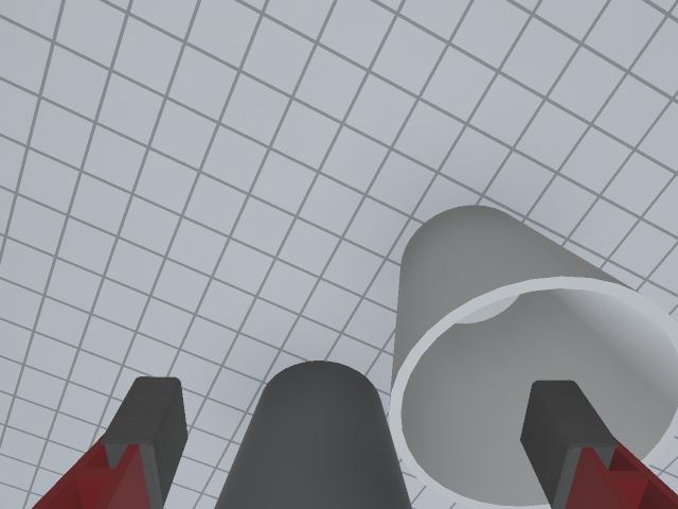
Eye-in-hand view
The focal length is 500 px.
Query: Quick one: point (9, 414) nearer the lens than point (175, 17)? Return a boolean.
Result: false
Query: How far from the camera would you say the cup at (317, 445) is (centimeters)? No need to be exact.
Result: about 16 cm
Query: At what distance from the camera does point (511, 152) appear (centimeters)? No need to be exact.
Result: about 18 cm
